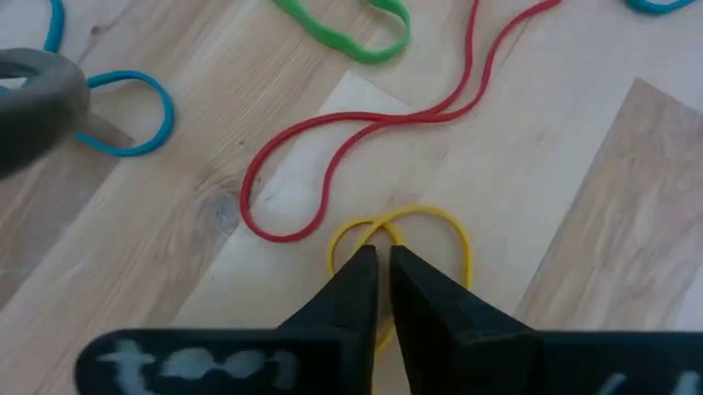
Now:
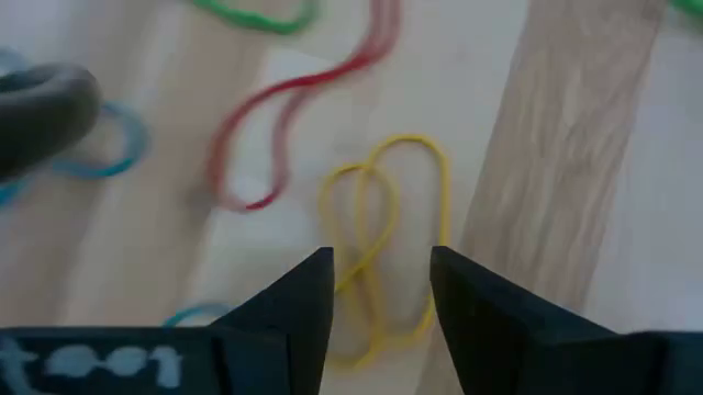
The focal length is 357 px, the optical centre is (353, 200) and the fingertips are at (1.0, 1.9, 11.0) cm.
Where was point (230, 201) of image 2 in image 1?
[254, 225]
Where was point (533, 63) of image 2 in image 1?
[613, 168]
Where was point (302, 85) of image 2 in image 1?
[370, 120]
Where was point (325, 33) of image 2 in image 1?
[407, 75]
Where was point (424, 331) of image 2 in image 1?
out of view
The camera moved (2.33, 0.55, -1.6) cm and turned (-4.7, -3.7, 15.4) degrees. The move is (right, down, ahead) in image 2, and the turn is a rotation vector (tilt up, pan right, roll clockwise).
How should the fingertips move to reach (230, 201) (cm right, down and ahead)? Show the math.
In image 1: (254, 225)
Lens distortion: small
Corrected for the turn = (254, 225) rotated by (4.7, 3.7, -15.4) degrees = (285, 218)
Disparity in x = 285 - 230 = 55 px
Pixels from centre = 285 - 353 = -68 px
Depth = (focal length * move right - pixels from centre * move ahead) / disparity = (357 * 2.33 - (-68) * (-1.6)) / 55 = (831.81 - 108.8) / 55 = 723.01 / 55 = 13.1 cm
Right of the camera = (x - centre x) * depth / focal length = (230 - 353) * 13.1 / 357 = -4.5 cm
Down from the camera = (y - centre y) * depth / focal length = (201 - 200) * 13.1 / 357 = 0.0 cm
From the fingertips = (right, down, depth) - fingertips = (-4.5, 0.0, 13.1) - (1.0, 1.9, 11.0) = (-5.5, -1.9, 2.1) cm
If I closed now, would that point be between the fingertips? no
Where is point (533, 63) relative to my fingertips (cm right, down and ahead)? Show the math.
In image 1: (613, 168)
Lens distortion: small
Corrected for the turn = (613, 168) rotated by (4.7, 3.7, -15.4) degrees = (632, 60)
Disparity in x = 632 - 533 = 99 px
Pixels from centre = 632 - 353 = 279 px
Depth = (focal length * move right - pixels from centre * move ahead) / disparity = (357 * 2.33 - 279 * (-1.6)) / 99 = (831.81 - (-446.4)) / 99 = 1278.21 / 99 = 12.9 cm
Right of the camera = (x - centre x) * depth / focal length = (533 - 353) * 12.9 / 357 = 6.5 cm
Down from the camera = (y - centre y) * depth / focal length = (63 - 200) * 12.9 / 357 = -5.0 cm
From the fingertips = (right, down, depth) - fingertips = (6.5, -5.0, 12.9) - (1.0, 1.9, 11.0) = (5.5, -6.9, 1.9) cm
If I closed now, would that point be between the fingertips? no
